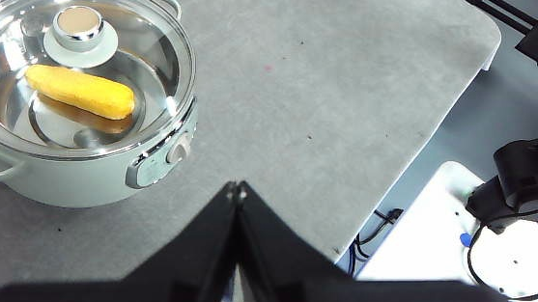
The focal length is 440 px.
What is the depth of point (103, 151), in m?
0.415
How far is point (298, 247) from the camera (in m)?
0.091
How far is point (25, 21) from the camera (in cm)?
49.6
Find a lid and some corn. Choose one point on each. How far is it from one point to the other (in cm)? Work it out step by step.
Lid: at (99, 29), depth ≈ 42.7 cm
Corn: at (105, 97), depth ≈ 48.8 cm
Offset across the image ≈ 6.6 cm
Depth offset = 48.8 - 42.7 = 6.1 cm
Distance = √(offset across the image² + depth offset²) = √(6.6² + 6.1²) = 9.0 cm
